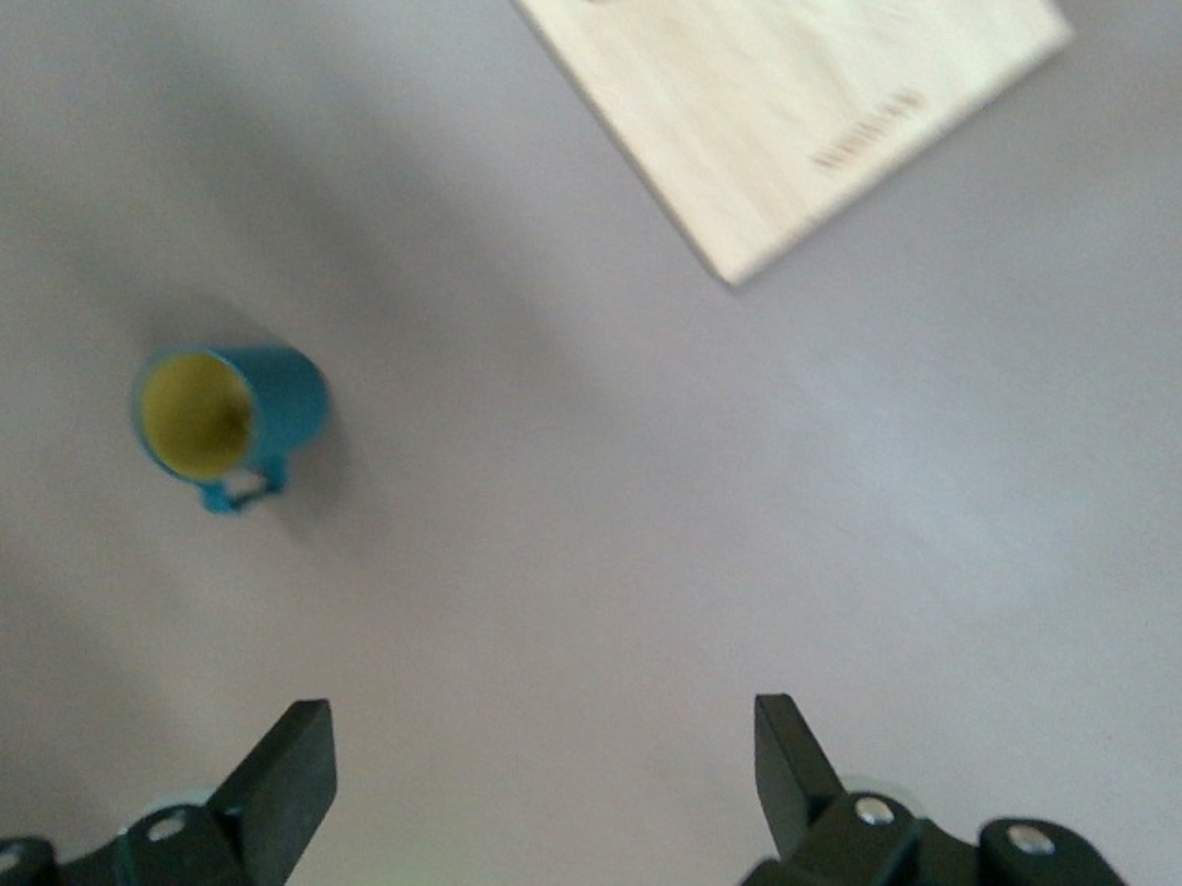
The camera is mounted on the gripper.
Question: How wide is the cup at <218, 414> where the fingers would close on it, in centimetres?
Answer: 11.3 centimetres.

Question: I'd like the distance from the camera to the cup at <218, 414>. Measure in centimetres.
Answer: 48.7 centimetres.

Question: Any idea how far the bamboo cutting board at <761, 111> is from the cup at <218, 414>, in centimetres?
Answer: 40.7 centimetres.

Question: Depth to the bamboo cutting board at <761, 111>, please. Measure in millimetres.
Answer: 433 millimetres.

